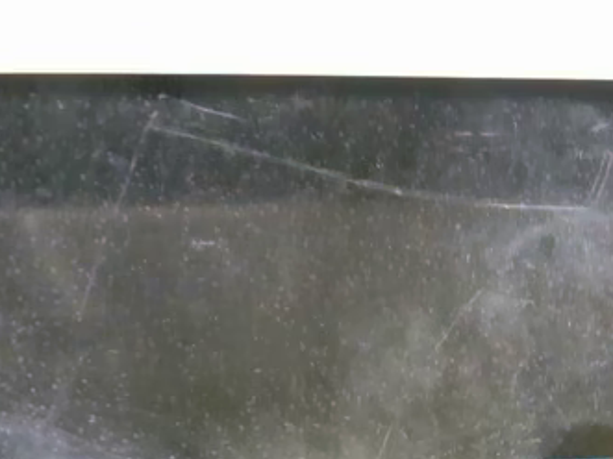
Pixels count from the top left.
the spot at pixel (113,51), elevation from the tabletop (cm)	9.3
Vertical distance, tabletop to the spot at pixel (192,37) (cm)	9.5
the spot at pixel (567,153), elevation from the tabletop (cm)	0.0
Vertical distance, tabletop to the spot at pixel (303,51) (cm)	9.2
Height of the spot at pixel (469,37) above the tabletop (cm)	9.8
